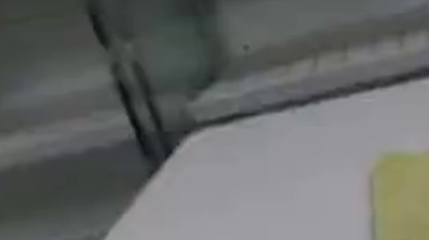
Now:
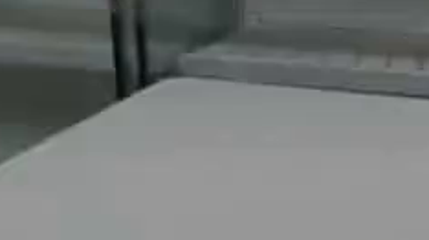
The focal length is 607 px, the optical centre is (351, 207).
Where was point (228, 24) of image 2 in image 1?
[219, 62]
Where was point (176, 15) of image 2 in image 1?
[172, 69]
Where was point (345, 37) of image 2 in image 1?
[326, 38]
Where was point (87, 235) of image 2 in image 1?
out of view
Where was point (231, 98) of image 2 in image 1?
[252, 133]
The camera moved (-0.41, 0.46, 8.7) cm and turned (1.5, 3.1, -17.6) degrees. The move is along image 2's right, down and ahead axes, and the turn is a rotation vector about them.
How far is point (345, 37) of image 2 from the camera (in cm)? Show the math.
In image 1: (326, 38)
Lens distortion: small
With the camera's turn undone = (326, 38) rotated by (-1.5, -3.1, 17.6) degrees = (343, 50)
Shift in y = 50 - 37 = 13 px
Pixels from centre = 50 - 207 = -157 px
Depth = (focal length * move down - pixels from centre * move ahead) / shift = (607 * 0.46 - (-157) * 8.7) / 13 = (279.22 - (-1365.9)) / 13 = 1645.12 / 13 = 126.5 cm
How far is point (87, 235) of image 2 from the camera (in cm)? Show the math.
In image 1: out of view, so can't triangulate
Depth ≈ 30.3 cm
